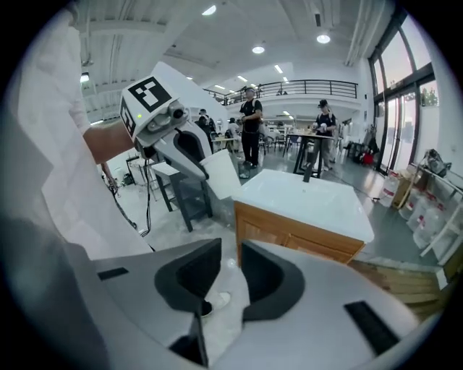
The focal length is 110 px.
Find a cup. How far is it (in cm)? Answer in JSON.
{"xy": [219, 173], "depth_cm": 19.6}
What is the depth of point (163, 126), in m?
0.14
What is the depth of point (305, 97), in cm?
375.2
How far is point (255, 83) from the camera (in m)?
5.02
